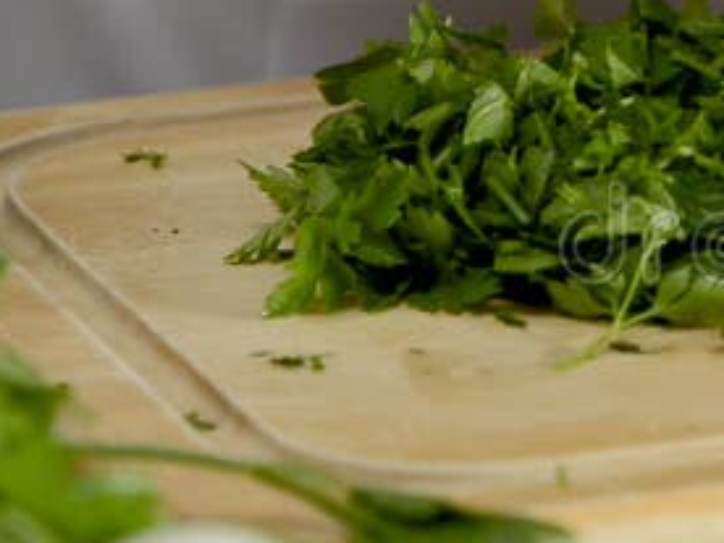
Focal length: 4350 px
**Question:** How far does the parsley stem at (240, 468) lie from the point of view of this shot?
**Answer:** 65.9 centimeters.

